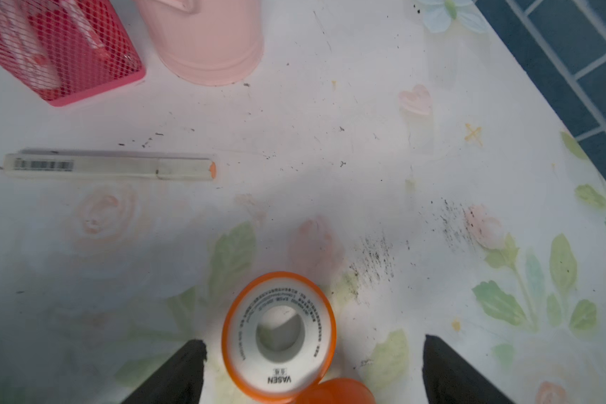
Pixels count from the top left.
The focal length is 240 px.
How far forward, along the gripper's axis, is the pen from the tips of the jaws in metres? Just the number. 0.096
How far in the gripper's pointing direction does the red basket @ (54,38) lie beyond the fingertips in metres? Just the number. 0.106
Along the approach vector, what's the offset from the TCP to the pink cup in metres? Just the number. 0.123
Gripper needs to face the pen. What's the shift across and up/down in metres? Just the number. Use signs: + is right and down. (-0.140, -0.036)
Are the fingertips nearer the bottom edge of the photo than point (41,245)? yes
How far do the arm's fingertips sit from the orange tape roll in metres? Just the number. 0.080
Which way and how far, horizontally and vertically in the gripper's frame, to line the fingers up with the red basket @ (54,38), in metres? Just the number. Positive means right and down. (-0.153, -0.107)
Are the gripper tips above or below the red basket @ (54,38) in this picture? below
